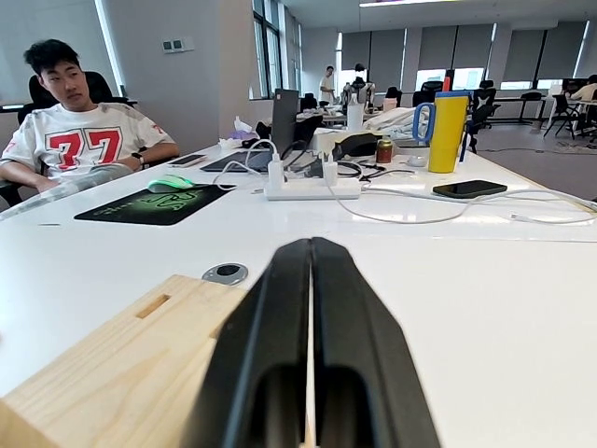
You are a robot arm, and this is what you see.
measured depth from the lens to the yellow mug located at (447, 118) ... 28.6 inches
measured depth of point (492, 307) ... 11.3 inches
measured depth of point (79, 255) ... 17.0 inches
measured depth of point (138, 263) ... 15.8 inches
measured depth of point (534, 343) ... 9.5 inches
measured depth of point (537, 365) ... 8.8 inches
